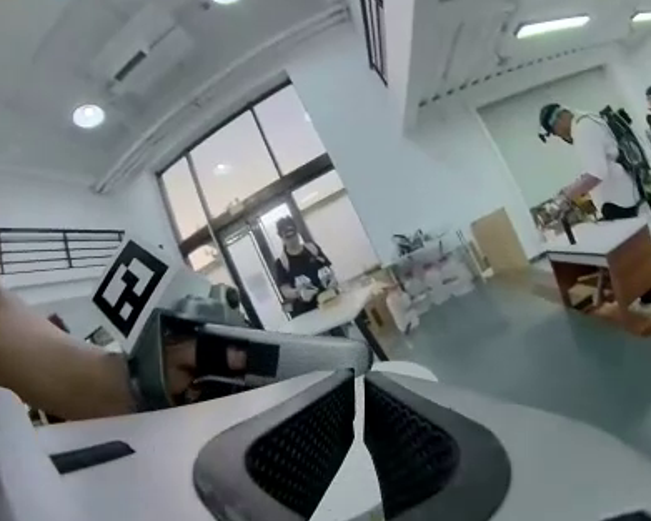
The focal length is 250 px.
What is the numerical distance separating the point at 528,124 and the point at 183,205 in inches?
251.94

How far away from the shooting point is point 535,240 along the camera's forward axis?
9.944 feet

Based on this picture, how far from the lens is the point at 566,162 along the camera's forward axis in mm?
2853

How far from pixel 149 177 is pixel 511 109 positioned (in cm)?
680.8

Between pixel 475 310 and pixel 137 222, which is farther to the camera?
pixel 137 222

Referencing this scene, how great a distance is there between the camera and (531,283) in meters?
2.084

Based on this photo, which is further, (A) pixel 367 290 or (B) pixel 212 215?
(B) pixel 212 215

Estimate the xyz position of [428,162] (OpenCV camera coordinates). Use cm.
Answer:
(150.9, -146.3, 338.6)

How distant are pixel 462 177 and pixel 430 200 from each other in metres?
0.607

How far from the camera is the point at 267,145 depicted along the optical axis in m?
4.260

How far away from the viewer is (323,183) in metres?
4.132

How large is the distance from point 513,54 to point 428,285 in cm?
354.3

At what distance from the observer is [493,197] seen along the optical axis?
3.170m

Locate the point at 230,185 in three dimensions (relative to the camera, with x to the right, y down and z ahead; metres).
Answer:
(-1.759, -1.353, 4.464)

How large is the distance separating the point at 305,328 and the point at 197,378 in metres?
1.158

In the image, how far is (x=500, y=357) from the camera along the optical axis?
1.298 metres

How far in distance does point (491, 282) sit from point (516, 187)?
167.6cm

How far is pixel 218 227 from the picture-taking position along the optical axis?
4561 millimetres

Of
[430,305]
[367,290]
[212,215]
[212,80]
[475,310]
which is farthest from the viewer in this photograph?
[212,215]

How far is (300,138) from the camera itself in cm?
412.1

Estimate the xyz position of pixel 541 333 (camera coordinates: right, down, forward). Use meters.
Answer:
(1.339, 0.482, 1.224)

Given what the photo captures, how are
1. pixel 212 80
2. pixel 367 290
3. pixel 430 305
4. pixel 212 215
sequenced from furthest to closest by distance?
pixel 212 215, pixel 212 80, pixel 430 305, pixel 367 290

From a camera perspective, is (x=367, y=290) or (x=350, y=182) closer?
(x=367, y=290)
